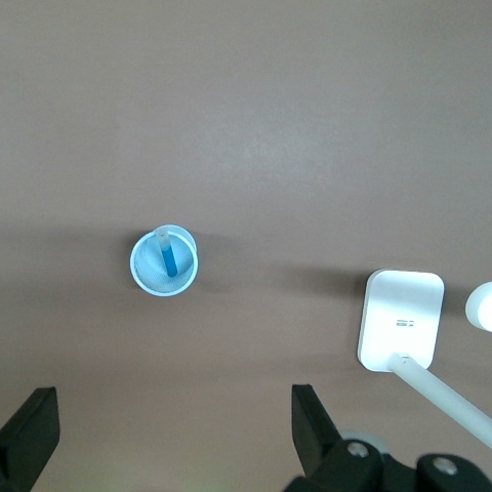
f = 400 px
I need to line up with the cup at (146, 269). How far sideways? A rough figure will do.
7 cm left.
Q: how far are the fingertips from the marker at (169, 259)? A rough figure will do.
~43 cm.
